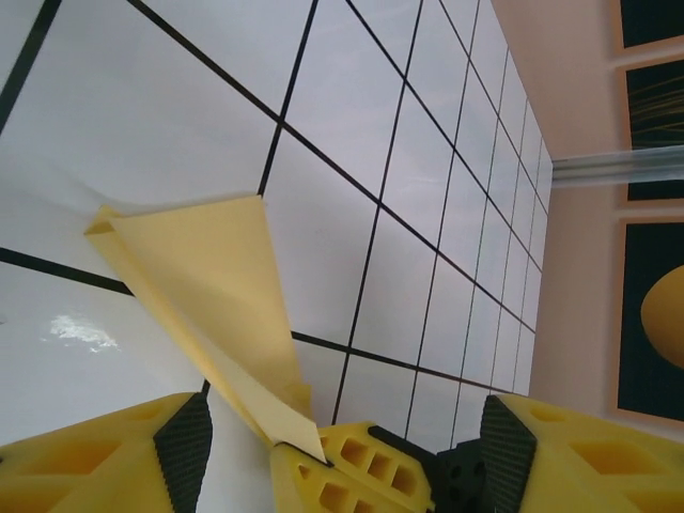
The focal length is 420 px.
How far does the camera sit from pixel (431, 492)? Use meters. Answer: 0.173 meters.
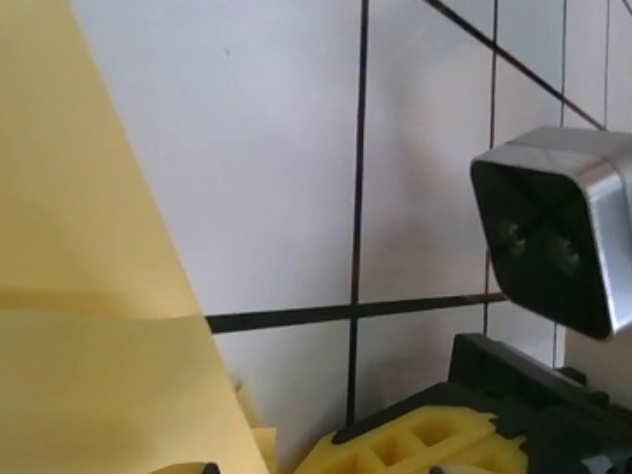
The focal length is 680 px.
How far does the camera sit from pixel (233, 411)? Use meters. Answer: 0.141 meters.
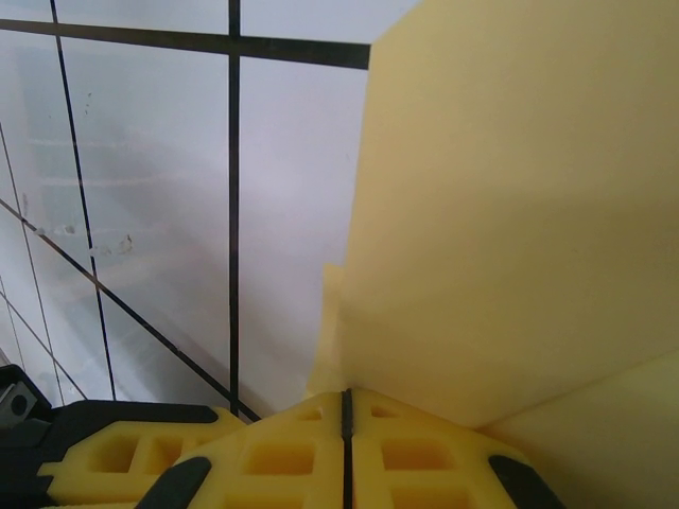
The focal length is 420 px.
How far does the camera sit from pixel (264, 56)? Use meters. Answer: 0.085 meters.
